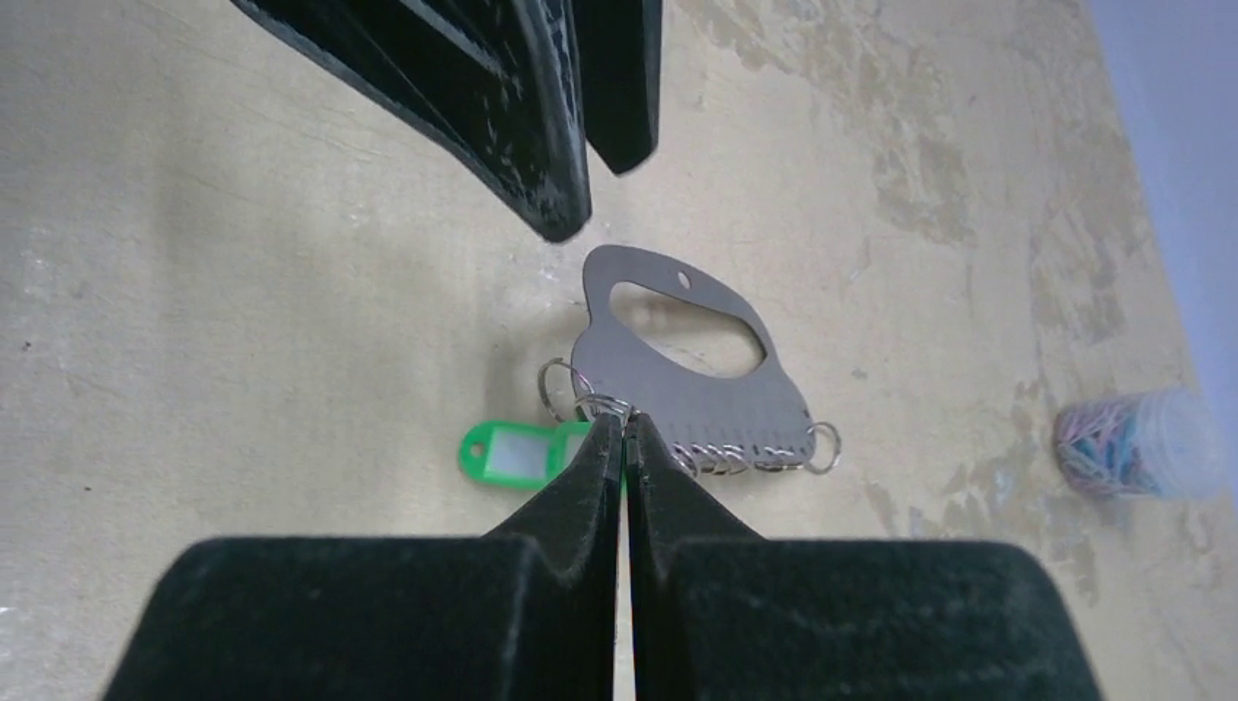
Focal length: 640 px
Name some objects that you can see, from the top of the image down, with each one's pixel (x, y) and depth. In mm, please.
gray metal kalimba plate: [762, 414], 260 mm
green plastic object: [507, 454], 217 mm

